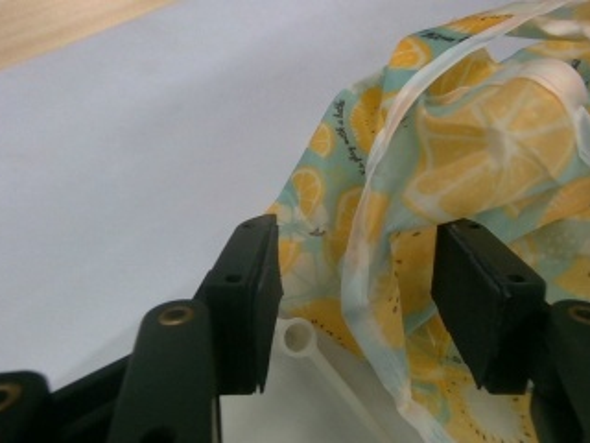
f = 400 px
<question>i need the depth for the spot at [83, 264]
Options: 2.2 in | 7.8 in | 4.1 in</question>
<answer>7.8 in</answer>
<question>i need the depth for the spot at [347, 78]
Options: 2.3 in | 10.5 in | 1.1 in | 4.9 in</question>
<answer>10.5 in</answer>
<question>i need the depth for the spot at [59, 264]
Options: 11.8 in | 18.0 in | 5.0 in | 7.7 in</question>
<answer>7.7 in</answer>
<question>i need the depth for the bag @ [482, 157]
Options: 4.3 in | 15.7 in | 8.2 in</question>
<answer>4.3 in</answer>
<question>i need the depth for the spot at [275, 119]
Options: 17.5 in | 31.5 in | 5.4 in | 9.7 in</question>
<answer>9.7 in</answer>
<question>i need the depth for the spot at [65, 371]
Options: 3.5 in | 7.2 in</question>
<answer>7.2 in</answer>
